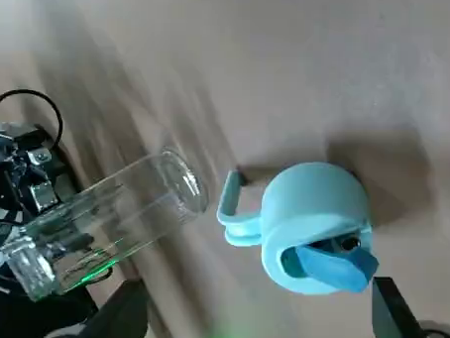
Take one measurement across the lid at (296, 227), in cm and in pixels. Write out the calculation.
Actual size ≈ 7.2 cm
Edge pixels: (288, 167), (306, 294)
Size in pixels = sqrt((306 - 288)^2 + (294 - 167)^2) = 128 px
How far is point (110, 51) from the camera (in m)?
0.389
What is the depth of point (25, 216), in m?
0.394
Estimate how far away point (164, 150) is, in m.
0.402
